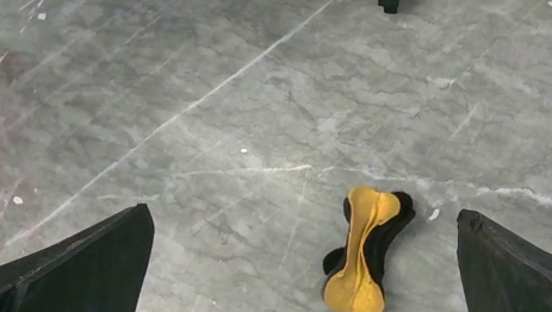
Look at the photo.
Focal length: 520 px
Operator: Given 0.27 m, is point (134,270) nearer the camera than that? Return a boolean.
Robot: true
Operator: How far apart are point (543,4) and point (417,204) in real space, point to point?
Robot: 0.150 m
Operator: Note to self: check how much farther point (110,7) is from the camera than point (438,151).
Robot: 0.087 m
Operator: How far away does point (417,204) sit from the point where this was shot?
Robot: 0.310 m
